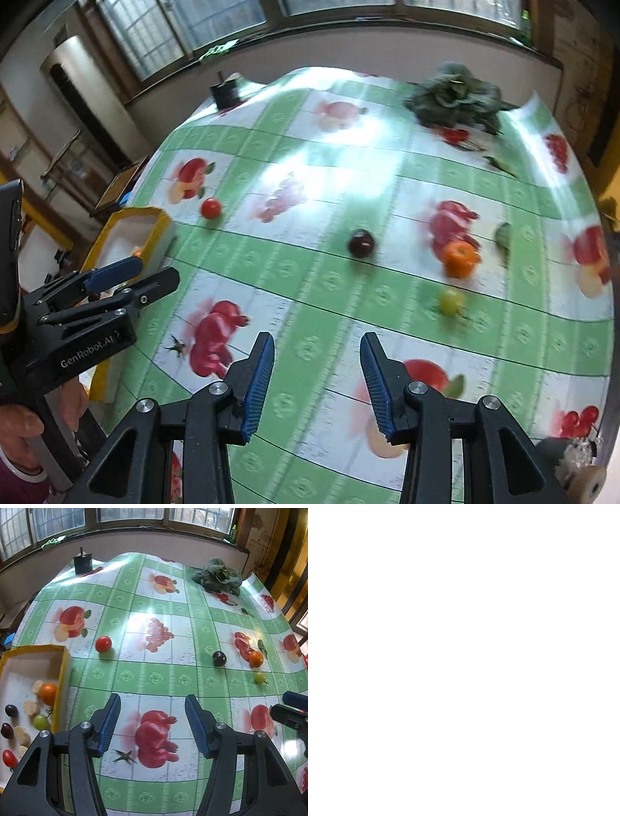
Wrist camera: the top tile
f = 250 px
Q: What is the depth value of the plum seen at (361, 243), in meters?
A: It's 0.239 meters away.
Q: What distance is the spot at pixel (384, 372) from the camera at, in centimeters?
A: 8.2 centimeters.
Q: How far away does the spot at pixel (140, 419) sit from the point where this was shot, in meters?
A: I'd estimate 0.052 meters.
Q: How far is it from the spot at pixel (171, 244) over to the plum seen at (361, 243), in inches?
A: That's roughly 11.1 inches.
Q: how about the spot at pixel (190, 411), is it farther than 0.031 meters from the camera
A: yes
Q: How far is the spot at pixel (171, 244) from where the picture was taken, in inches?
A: The camera is 13.7 inches from the spot at pixel (171, 244).
